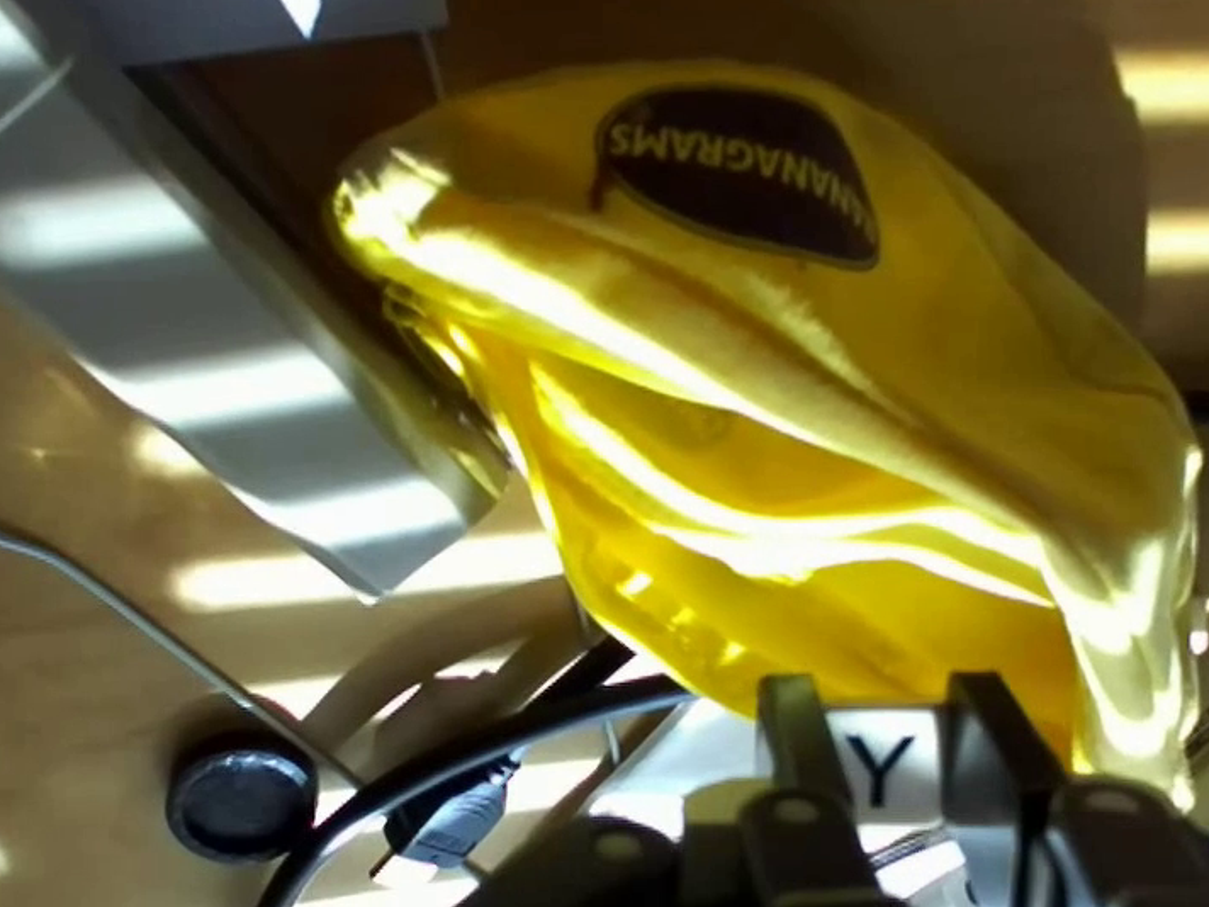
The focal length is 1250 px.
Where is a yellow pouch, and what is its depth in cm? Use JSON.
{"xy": [927, 325], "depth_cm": 20.7}
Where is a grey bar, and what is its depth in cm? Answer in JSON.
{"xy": [199, 340], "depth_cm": 18.0}
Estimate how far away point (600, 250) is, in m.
0.190
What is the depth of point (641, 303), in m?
0.191
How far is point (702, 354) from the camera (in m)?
0.192
